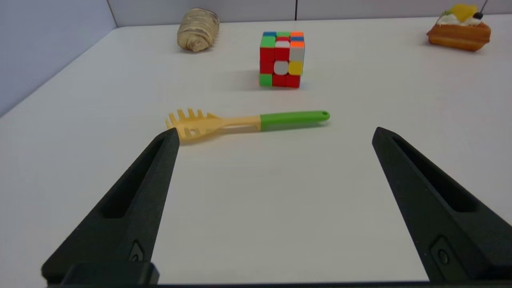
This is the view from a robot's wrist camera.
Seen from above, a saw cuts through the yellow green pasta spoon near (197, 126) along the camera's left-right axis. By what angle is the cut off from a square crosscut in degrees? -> 87
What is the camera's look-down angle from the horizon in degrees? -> 41
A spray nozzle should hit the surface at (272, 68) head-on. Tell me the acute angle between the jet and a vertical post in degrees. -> 87
